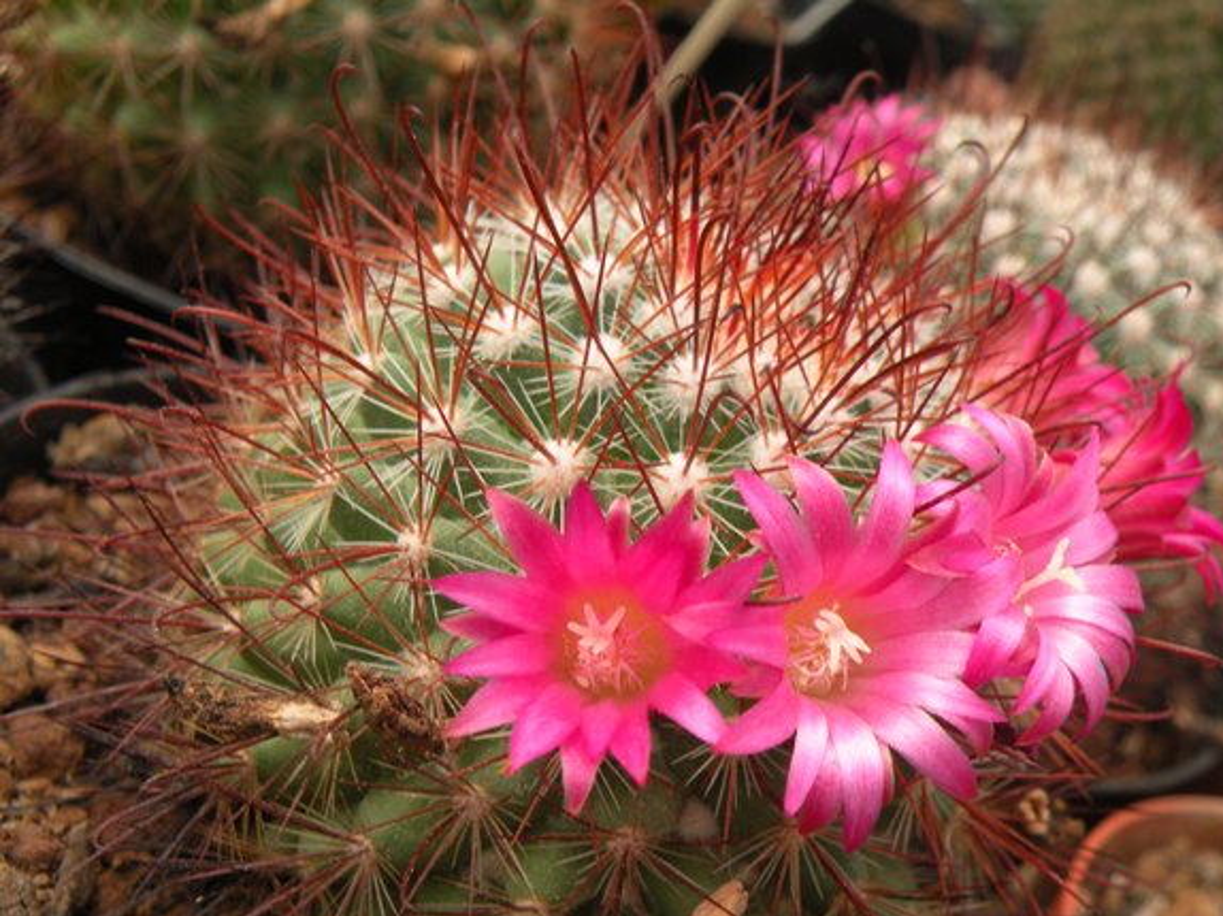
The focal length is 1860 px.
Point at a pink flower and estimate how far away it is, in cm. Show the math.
Position in the image: (861, 652)
Edges: (823, 469), (870, 831)
Size in the image = √((870 − 823)² + (831 − 469)²) = 365 px
Physical size ≈ 2.3 cm
Distance from the camera = focal length × physical size ÷ size in the image = 1860 × 2.3 ÷ 365 = 11.7 cm
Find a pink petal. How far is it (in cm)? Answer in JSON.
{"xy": [859, 776], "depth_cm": 11.2}
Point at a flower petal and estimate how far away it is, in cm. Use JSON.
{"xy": [806, 755], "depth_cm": 11.0}
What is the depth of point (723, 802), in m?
0.126
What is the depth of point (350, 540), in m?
0.131
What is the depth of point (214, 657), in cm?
13.3
